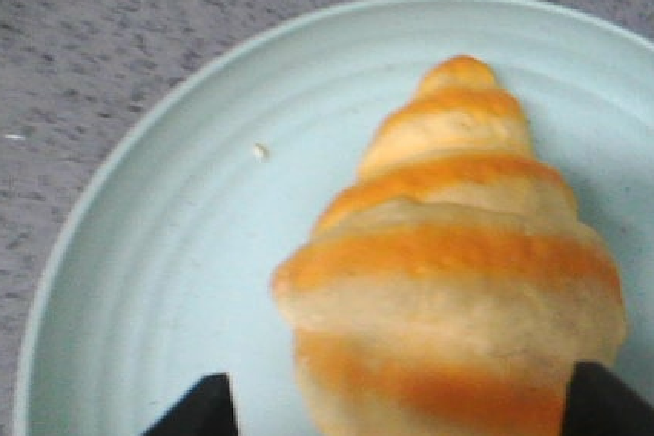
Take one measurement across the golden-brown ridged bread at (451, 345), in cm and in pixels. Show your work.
Real size ≈ 7.7 cm
Endpoints: (305, 396), (618, 288)
Size in pixels = √((618 - 305)² + (396 - 288)²) = 331 px
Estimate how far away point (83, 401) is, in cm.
18.3
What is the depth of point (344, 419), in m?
0.163
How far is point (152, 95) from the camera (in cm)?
22.4
